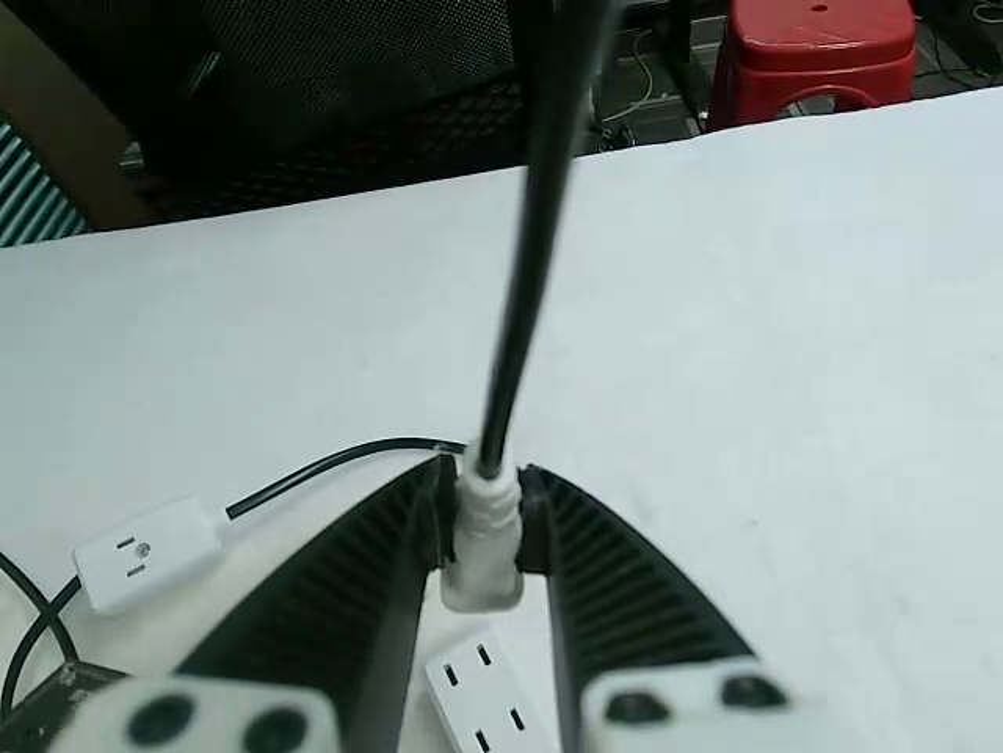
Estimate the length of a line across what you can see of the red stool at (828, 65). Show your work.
Physical size: about 20.5 cm
Opposite edges: (716, 65), (914, 65)
Apparent size = 914 - 716 = 198 px
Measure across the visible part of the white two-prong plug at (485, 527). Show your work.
Physical size: about 1.2 cm
Opposite edges: (453, 527), (521, 527)
Apparent size = 521 - 453 = 68 px
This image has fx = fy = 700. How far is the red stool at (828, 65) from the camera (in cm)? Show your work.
Depth = focal length * physical size / apparent size = 700 * 20.5 / 198 = 72.5 cm
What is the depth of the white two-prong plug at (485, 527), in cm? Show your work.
Depth = focal length * physical size / apparent size = 700 * 1.2 / 68 = 12.4 cm
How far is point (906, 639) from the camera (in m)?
0.237
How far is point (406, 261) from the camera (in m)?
0.401
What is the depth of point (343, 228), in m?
0.430
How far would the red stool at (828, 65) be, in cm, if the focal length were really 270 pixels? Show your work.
Depth = focal length * physical size / apparent size = 270 * 20.5 / 198 = 28.0 cm
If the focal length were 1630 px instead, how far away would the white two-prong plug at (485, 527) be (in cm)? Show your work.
Depth = focal length * physical size / apparent size = 1630 * 1.2 / 68 = 28.8 cm
